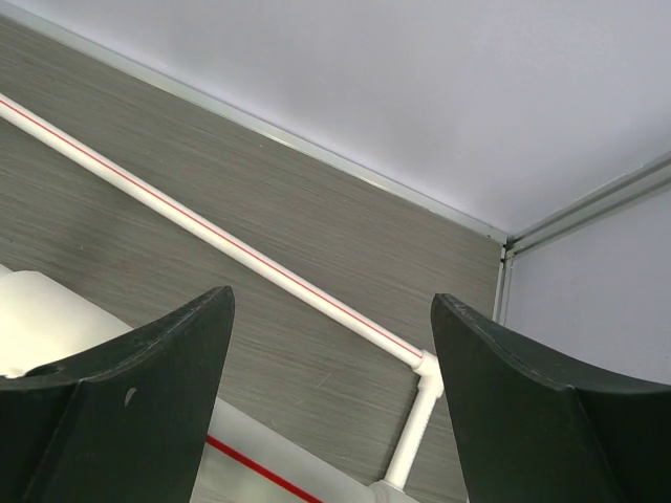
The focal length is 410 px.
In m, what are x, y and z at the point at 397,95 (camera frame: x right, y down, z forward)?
(0.081, -0.206, 0.544)

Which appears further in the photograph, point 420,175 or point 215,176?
point 420,175

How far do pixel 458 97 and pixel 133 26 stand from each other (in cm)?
45.6

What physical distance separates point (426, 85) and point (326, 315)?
32.9 cm

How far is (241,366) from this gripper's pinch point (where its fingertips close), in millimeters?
400

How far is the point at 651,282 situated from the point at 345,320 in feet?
1.213

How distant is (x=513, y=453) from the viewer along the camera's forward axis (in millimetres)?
79

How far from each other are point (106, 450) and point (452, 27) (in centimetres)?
49.3

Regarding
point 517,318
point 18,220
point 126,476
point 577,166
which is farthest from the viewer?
point 517,318

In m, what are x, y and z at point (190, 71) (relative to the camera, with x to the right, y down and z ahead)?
(-0.220, -0.268, 0.610)

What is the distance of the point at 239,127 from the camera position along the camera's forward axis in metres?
0.626

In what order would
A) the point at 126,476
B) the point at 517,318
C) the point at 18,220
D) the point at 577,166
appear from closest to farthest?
the point at 126,476
the point at 18,220
the point at 577,166
the point at 517,318

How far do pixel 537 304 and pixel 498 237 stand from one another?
0.138m

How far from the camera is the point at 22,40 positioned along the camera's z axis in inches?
22.26

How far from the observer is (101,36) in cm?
59.3

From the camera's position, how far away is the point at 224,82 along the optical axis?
0.611 metres

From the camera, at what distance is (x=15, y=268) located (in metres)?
0.470

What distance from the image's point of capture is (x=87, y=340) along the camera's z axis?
0.421 ft

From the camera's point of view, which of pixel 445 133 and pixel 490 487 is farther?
pixel 445 133

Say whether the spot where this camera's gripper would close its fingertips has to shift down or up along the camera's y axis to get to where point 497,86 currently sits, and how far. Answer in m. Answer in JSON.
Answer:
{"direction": "up", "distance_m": 0.216}

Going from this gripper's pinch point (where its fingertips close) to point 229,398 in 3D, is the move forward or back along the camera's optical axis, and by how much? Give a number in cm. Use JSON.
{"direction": "forward", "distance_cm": 34.4}

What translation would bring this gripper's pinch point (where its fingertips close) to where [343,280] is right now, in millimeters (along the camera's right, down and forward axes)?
(12, 24, 444)

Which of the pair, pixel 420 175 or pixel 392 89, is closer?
pixel 392 89

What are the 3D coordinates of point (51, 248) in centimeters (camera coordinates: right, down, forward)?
(-34.2, -0.3, 48.8)

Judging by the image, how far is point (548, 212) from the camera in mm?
662

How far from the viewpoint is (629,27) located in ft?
1.293

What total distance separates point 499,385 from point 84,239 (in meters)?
0.544
